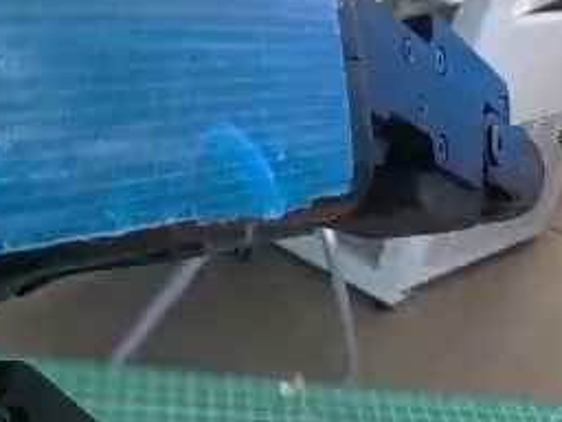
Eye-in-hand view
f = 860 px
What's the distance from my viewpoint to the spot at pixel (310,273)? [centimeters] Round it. 196 cm
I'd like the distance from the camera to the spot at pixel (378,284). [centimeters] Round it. 190 cm
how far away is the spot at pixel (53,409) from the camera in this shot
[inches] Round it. 3 in
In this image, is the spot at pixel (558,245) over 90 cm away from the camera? Yes
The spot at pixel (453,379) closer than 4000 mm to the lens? Yes
